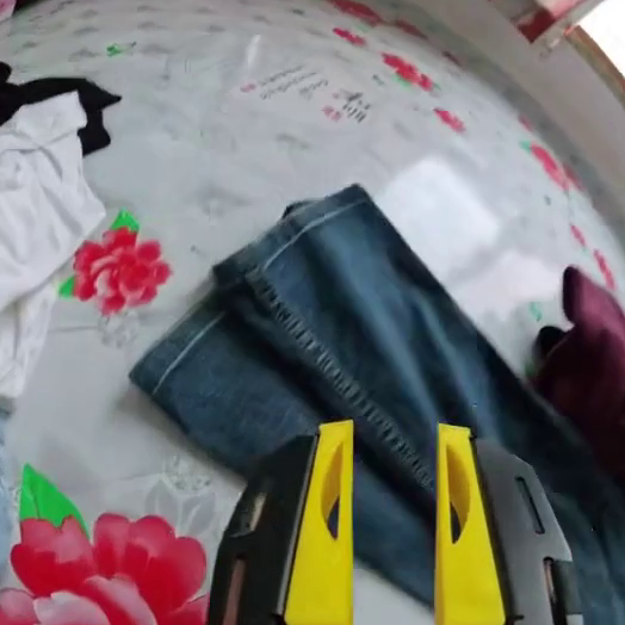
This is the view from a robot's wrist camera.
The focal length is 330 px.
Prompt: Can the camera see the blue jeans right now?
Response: Yes

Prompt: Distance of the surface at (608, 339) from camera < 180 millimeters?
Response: No

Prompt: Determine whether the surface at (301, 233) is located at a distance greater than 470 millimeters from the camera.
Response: No

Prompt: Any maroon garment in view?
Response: Yes

